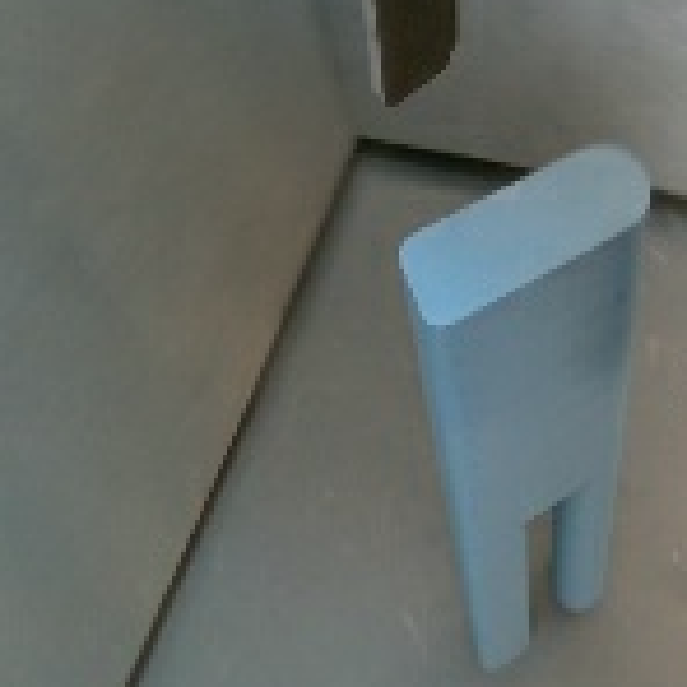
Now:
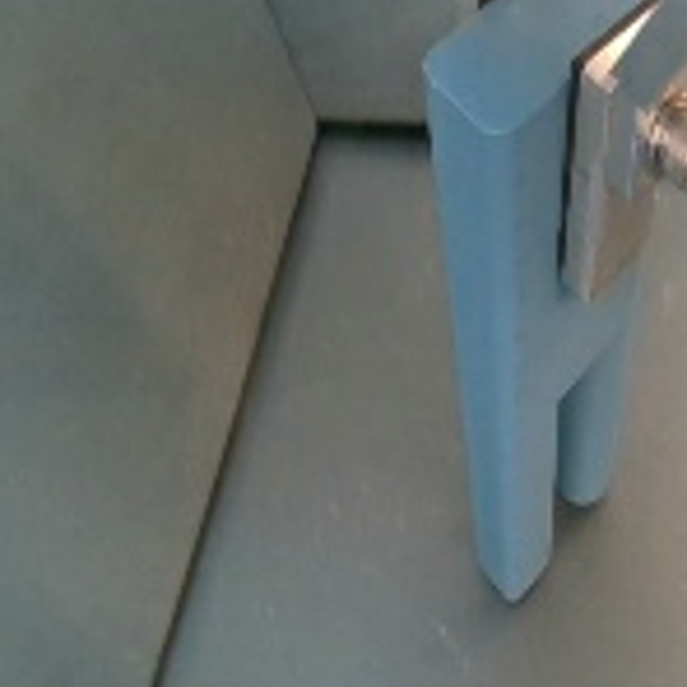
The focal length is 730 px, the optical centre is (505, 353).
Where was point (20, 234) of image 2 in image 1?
[79, 223]
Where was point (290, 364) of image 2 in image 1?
[304, 361]
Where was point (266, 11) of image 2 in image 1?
[315, 34]
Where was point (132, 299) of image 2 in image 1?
[169, 288]
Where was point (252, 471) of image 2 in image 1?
[262, 452]
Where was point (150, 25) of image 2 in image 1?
[207, 44]
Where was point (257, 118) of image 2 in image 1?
[297, 133]
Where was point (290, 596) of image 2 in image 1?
[281, 568]
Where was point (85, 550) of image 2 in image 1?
[111, 501]
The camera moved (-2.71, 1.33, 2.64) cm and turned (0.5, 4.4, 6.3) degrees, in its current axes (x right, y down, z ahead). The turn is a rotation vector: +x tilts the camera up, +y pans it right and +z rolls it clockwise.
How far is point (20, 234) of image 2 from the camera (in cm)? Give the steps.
Same point in image 1: (79, 223)
Lens distortion: small, but non-square pixels can throw off triangulation
Depth ≈ 23.3 cm
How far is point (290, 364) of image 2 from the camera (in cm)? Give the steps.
Same point in image 1: (304, 361)
Lens distortion: small
Corrected for the turn = (304, 361) rotated by (-0.5, -4.4, -6.3) degrees = (245, 393)
Disparity in x = 245 − 290 = -45 px
Pixels from centre = 245 − 505 = -260 px
Depth = (focal length × move right − pixels from centre × move ahead) ÷ disparity = (730 × (-2.71) − (-260) × 2.64) ÷ (-45) = (-1978.3 − (-686.4)) ÷ (-45) = -1291.9 ÷ (-45) = 28.7 cm
